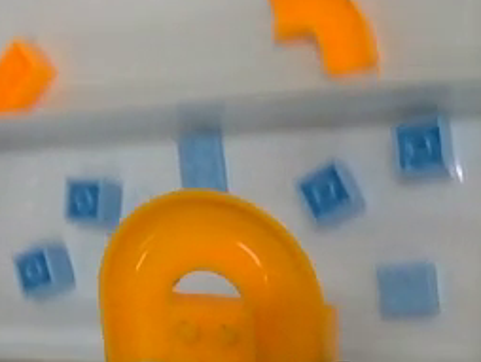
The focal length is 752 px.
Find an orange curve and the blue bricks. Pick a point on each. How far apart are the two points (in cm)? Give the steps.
Orange curve: pixel (324, 23), depth ≈ 23.3 cm
Blue bricks: pixel (332, 190), depth ≈ 22.9 cm
Difference across the image ≈ 5.3 cm
Depth difference = 23.3 - 22.9 = 0.4 cm
Distance = √(difference across the image² + depth difference²) = √(5.3² + 0.4²) = 5.3 cm
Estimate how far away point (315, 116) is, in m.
0.234
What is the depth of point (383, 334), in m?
0.236
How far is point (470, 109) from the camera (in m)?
0.219
